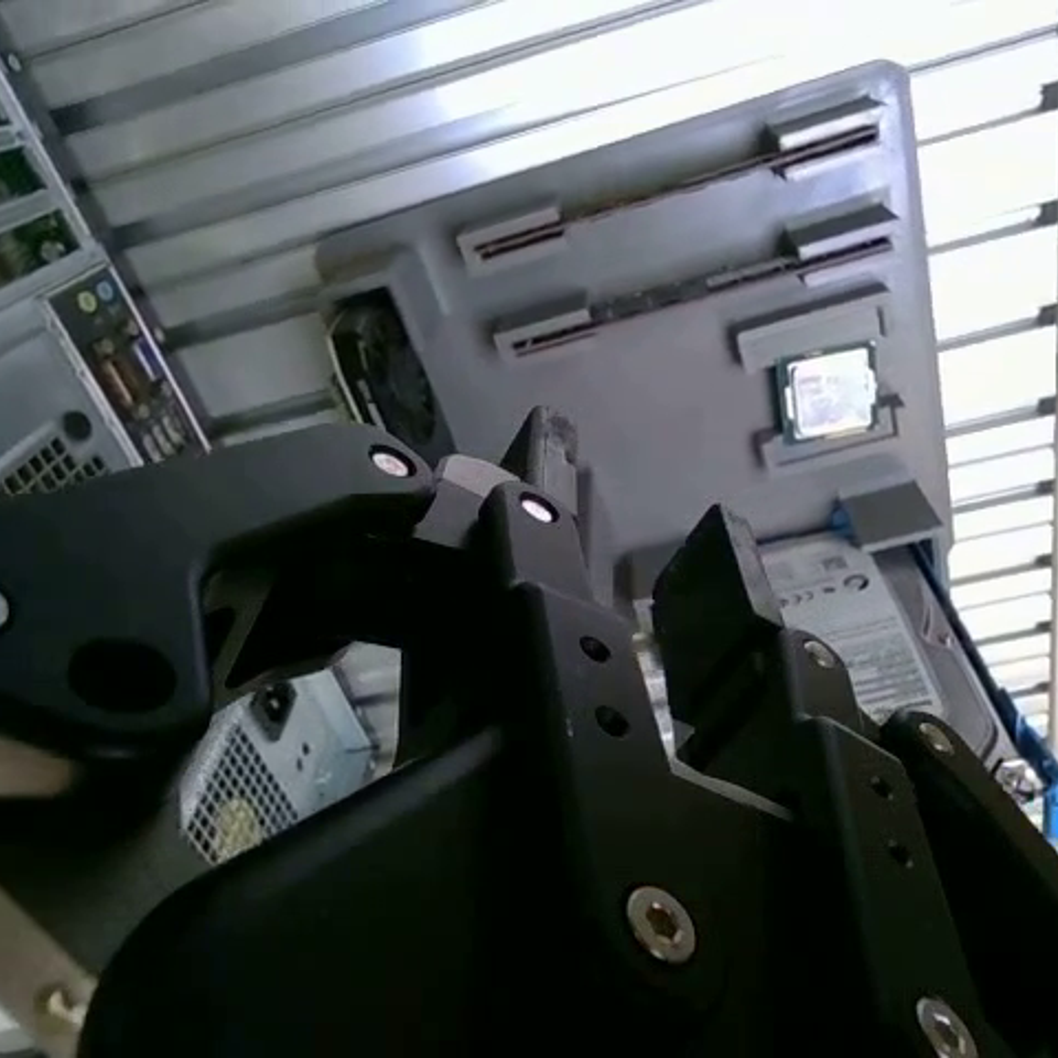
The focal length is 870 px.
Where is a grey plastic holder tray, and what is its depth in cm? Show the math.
Position in the image: (629, 285)
Endpoints: (610, 146), (651, 552)
Size in the image = sqrt((651 - 610)**2 + (552 - 146)**2) = 408 px
Physical size ~ 16.5 cm
Depth = focal length * physical size / size in the image = 870 * 16.5 / 408 = 35.2 cm
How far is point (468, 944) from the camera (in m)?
0.062
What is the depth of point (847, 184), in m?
0.305
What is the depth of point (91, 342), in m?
0.292
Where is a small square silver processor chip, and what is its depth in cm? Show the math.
Position in the image: (829, 386)
Endpoints: (786, 400), (875, 387)
Size in the image = sqrt((875 - 786)**2 + (400 - 387)**2) = 90 px
Physical size ~ 3.4 cm
Depth = focal length * physical size / size in the image = 870 * 3.4 / 90 = 32.9 cm
